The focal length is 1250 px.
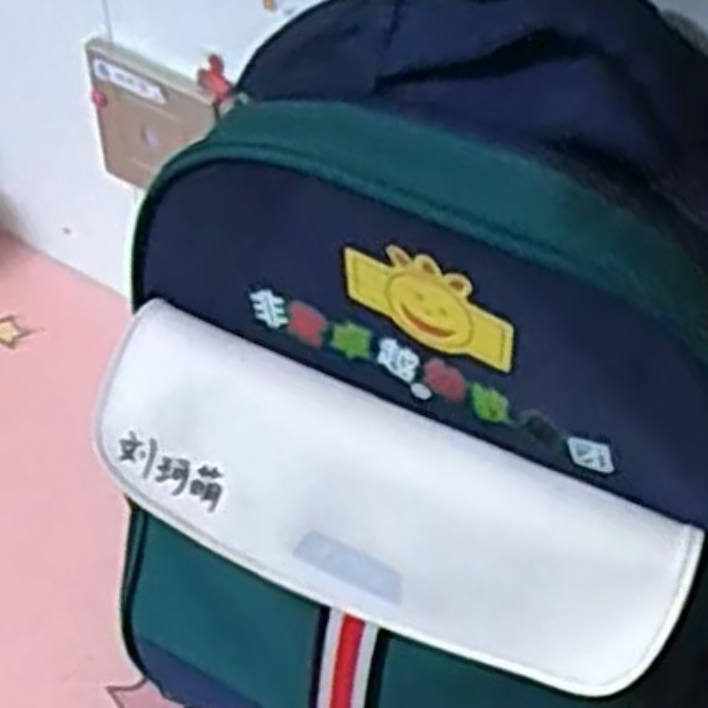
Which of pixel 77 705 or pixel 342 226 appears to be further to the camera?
pixel 77 705

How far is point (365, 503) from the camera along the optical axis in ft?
1.59

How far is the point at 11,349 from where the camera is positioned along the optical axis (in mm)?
813

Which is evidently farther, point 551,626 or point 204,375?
point 204,375

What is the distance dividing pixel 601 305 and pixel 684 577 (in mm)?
107

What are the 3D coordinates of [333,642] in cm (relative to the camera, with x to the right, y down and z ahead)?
(-0.9, 12.2, 52.2)

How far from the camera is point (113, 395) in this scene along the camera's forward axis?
510mm

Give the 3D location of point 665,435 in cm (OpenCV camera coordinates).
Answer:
(10.6, 2.8, 42.9)

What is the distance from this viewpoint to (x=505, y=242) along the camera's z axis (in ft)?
1.31

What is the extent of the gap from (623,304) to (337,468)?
0.14m

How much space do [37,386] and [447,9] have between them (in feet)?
1.42

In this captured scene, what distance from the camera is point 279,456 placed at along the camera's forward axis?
500 mm

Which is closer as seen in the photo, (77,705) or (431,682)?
(431,682)

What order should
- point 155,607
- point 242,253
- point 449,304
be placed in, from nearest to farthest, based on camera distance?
point 449,304 → point 242,253 → point 155,607

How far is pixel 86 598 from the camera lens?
686mm

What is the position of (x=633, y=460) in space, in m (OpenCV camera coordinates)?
(0.099, 0.038, 0.444)

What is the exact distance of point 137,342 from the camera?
1.701ft

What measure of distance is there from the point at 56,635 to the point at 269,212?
0.32 metres

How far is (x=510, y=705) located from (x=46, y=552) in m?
0.31

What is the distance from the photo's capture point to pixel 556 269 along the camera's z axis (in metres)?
0.40

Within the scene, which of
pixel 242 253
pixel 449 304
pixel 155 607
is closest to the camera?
pixel 449 304

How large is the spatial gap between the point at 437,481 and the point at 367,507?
0.099 feet

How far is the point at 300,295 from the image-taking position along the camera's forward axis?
19.17 inches
